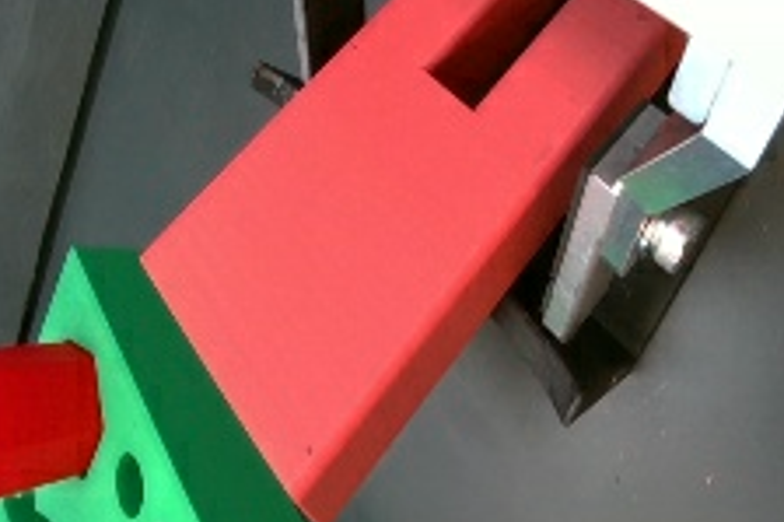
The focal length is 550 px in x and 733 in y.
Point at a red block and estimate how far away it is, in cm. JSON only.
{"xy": [344, 261], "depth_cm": 12.3}
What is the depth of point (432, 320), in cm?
11.6
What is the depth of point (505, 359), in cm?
20.5
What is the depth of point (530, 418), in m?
0.200
